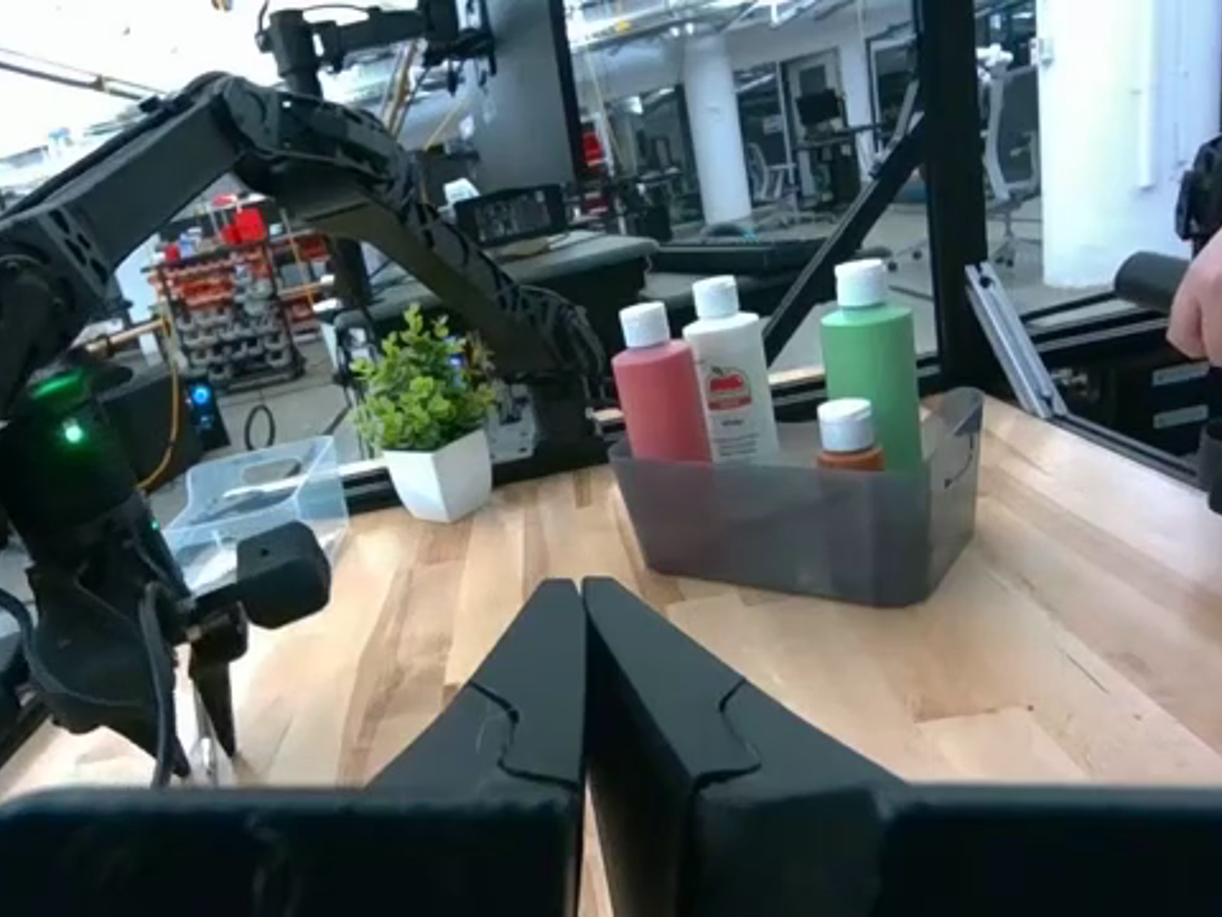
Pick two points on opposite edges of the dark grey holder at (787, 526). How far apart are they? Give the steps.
True size ≈ 19.7 cm
Edge pixels: (639, 542), (976, 491)
Size in pixels = √((976 - 639)² + (542 - 491)²) = 341 px
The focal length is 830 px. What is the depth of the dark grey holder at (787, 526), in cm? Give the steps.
Depth = focal length · true size / size in pixels = 830 · 19.7 / 341 = 48.0 cm
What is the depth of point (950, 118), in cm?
67.3
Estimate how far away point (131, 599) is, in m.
0.369
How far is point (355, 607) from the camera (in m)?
0.596
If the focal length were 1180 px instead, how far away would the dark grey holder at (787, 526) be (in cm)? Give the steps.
Depth = focal length · true size / size in pixels = 1180 · 19.7 / 341 = 68.2 cm
